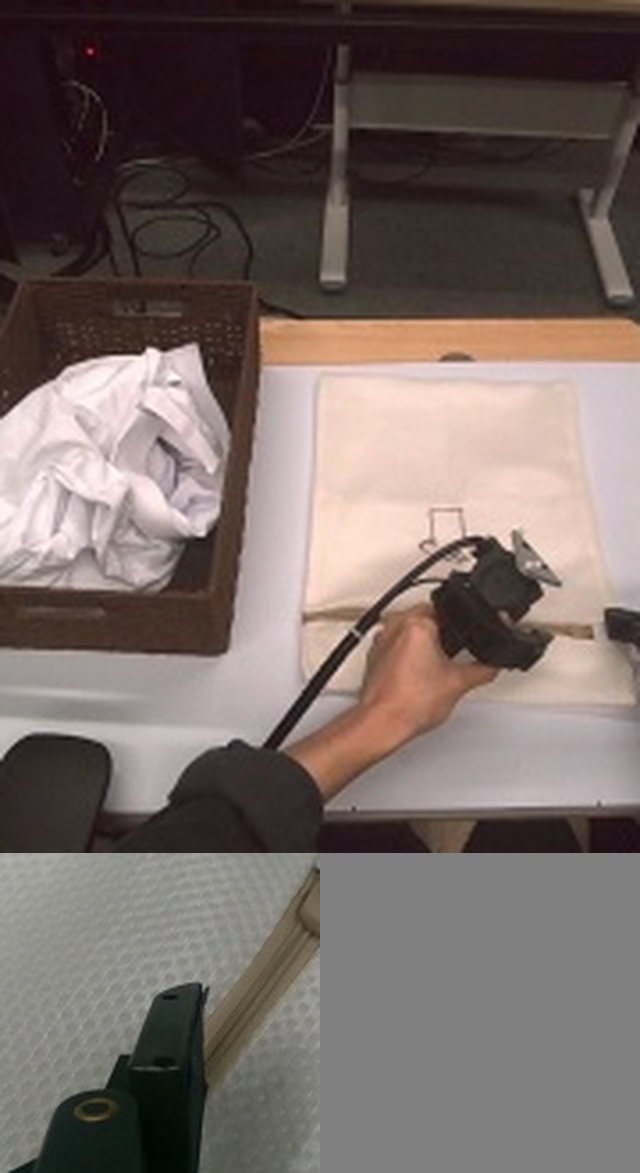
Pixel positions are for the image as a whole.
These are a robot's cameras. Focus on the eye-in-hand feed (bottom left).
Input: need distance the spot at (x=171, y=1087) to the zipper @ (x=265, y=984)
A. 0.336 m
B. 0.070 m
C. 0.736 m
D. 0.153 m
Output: B
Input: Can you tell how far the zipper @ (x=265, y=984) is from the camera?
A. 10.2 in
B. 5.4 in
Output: B
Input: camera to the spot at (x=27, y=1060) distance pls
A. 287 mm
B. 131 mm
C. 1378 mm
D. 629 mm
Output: B
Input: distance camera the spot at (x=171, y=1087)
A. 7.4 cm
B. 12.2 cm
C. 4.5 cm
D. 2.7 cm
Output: A
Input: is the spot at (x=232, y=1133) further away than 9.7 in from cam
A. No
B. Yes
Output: A
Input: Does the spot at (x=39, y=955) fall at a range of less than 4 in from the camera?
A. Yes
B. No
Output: B
